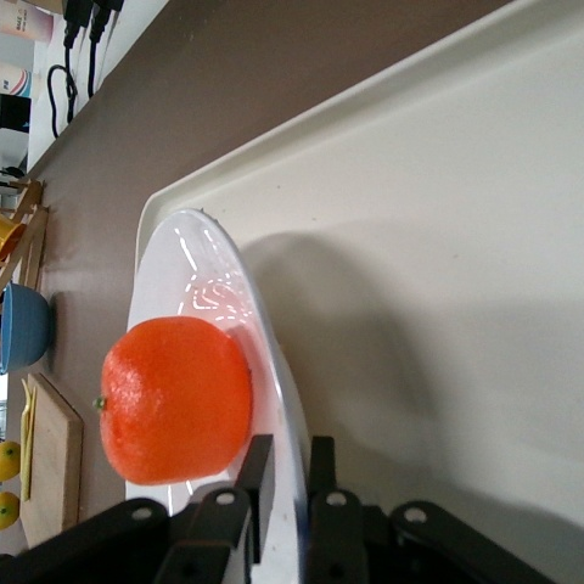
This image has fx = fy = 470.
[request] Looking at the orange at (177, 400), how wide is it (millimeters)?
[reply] My estimate is 59 millimeters.
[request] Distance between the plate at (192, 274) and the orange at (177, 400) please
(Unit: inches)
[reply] It's about 3.0 inches.
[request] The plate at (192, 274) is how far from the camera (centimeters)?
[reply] Around 23.4 centimeters.
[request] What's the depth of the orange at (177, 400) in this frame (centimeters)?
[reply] The depth is 17.5 centimeters.
